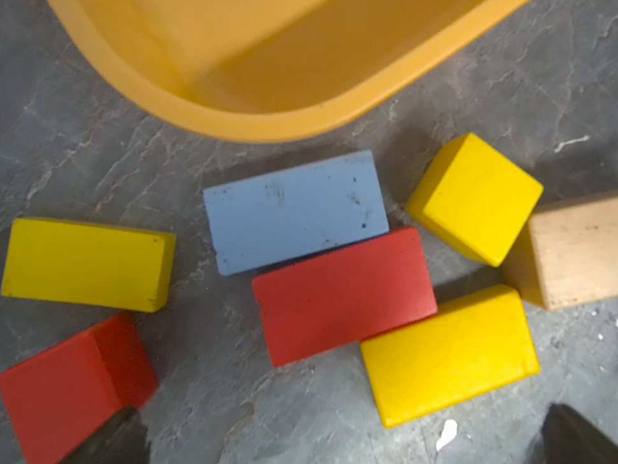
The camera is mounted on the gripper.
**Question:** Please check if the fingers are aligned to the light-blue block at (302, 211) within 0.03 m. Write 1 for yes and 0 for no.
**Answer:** 1

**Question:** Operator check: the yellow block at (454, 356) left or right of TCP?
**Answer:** right

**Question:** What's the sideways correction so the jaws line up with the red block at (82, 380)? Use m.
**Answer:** left: 0.076

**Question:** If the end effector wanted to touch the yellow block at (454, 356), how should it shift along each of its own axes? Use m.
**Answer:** right: 0.039, down: 0.032 and forward: 0.043

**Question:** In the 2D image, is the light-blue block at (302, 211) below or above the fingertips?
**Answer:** above

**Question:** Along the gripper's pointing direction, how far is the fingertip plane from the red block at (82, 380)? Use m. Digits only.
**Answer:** 0.023

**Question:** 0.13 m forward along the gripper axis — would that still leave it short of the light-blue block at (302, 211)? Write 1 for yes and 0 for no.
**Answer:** 0

